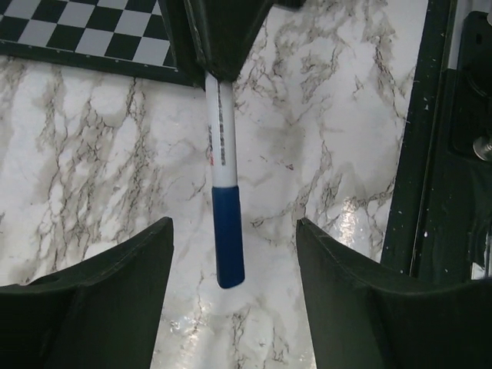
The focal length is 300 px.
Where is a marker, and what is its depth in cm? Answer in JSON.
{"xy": [229, 257], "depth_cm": 11.9}
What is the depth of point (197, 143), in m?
0.33
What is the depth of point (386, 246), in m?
0.29
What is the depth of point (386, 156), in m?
0.32
